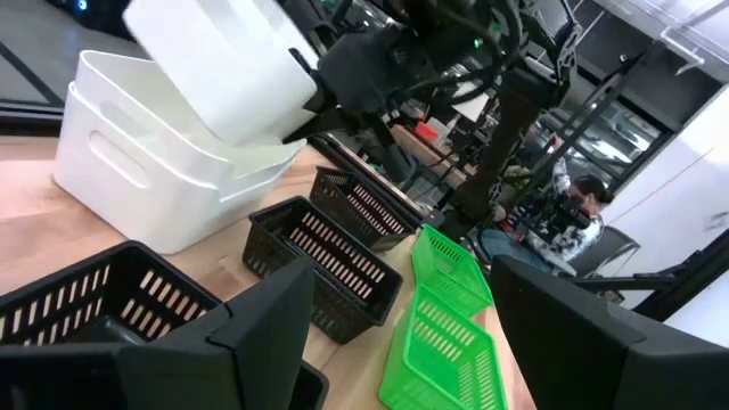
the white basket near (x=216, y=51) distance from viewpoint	252 mm
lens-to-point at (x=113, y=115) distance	260 mm
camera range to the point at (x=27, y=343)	193 mm
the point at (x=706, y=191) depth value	3063 mm
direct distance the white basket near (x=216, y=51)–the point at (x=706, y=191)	4074 mm
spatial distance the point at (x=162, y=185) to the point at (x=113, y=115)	58 mm
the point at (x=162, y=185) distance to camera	271 mm
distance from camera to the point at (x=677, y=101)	3192 mm
